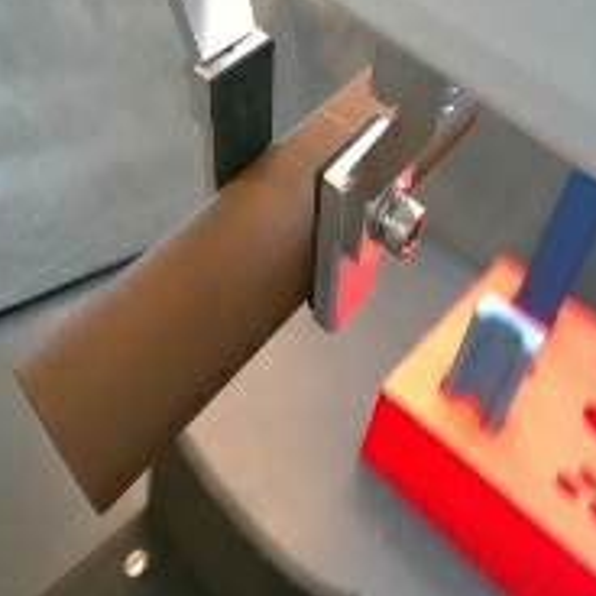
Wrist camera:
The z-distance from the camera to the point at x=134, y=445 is 11.1 centimeters.
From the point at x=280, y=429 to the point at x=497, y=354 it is 14.6 centimeters.
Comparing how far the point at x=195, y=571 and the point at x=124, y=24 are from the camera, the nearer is the point at x=195, y=571.
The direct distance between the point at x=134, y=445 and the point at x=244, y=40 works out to 8.5 centimeters.
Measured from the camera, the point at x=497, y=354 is 32.1 centimeters away.
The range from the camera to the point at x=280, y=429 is 35.1 centimeters.
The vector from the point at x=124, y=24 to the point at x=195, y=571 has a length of 38.1 centimeters.
